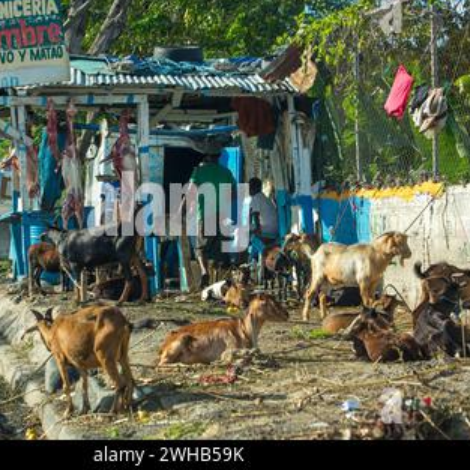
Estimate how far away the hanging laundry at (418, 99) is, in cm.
1353.1
